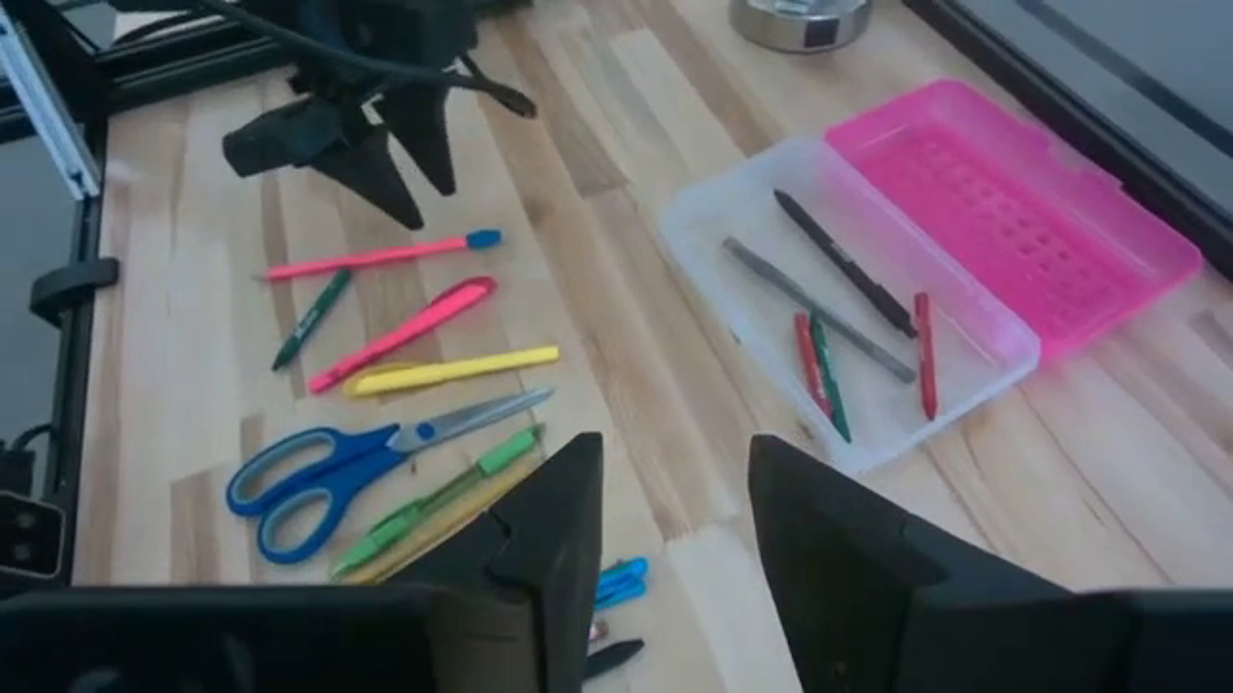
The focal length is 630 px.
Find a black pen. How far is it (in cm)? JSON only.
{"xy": [875, 291], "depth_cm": 40.1}
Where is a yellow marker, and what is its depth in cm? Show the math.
Location: (395, 376)
Edges: (346, 385), (557, 348)
Span in the image = sqrt((557 - 346)**2 + (385 - 348)**2) = 214 px
True span ~ 13.6 cm
Distance = focal length * true span / span in the image = 630 * 13.6 / 214 = 40.0 cm
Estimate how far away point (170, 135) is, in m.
0.553
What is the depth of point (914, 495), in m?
0.346
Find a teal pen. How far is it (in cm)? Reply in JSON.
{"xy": [328, 299], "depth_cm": 44.0}
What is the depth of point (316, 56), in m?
0.331
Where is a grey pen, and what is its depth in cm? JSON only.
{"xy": [734, 247], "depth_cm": 43.5}
